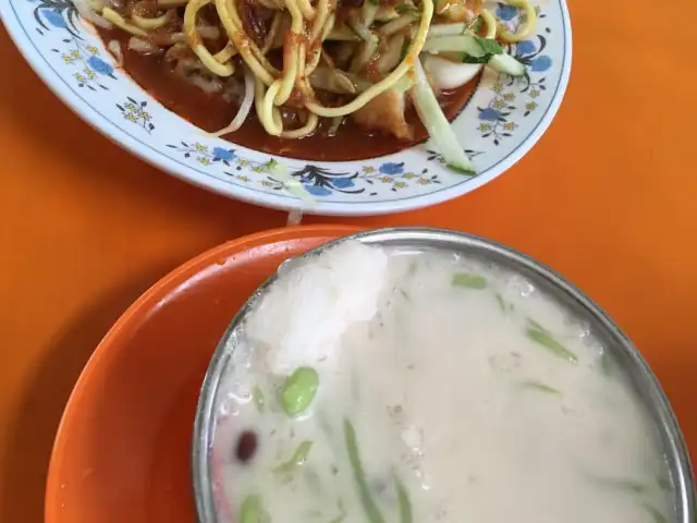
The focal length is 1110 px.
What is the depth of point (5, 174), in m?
0.384
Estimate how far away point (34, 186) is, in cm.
38.4
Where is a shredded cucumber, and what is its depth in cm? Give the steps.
Location: (439, 124)
Endpoints: (415, 63), (466, 174)
Apparent span = sqrt((466 - 415)**2 + (174 - 63)**2) = 122 px
Actual span ~ 4.7 cm
Depth = focal length * actual span / apparent span = 1110 * 4.7 / 122 = 42.8 cm
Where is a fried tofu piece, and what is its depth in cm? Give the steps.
Location: (386, 114)
Endpoints: (358, 109), (410, 125)
Apparent span = sqrt((410 - 358)**2 + (125 - 109)**2) = 54 px
Actual span ~ 2.1 cm
Depth = focal length * actual span / apparent span = 1110 * 2.1 / 54 = 43.2 cm
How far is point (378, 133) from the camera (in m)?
0.436
